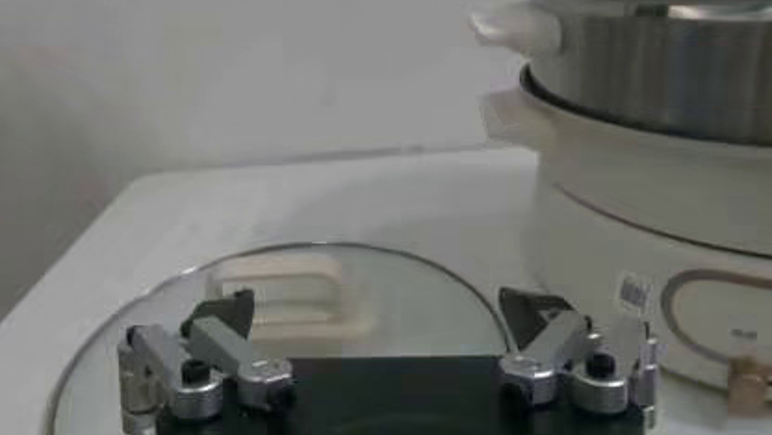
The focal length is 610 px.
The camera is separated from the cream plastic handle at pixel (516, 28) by 0.358 m.
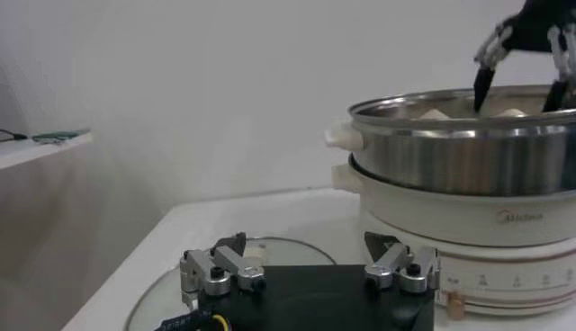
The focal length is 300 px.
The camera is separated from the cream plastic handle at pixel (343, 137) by 0.373 m.
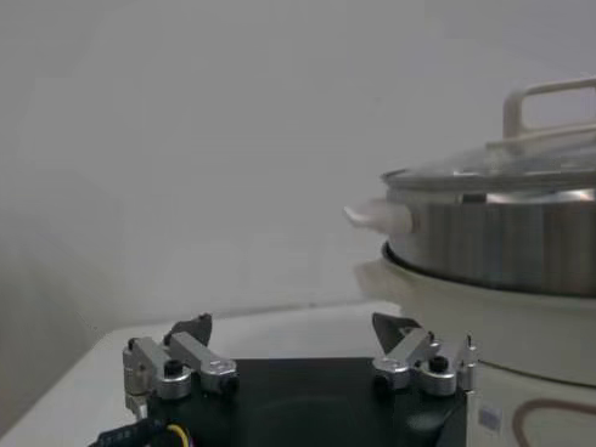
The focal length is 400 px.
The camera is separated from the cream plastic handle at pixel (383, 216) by 0.323 m.
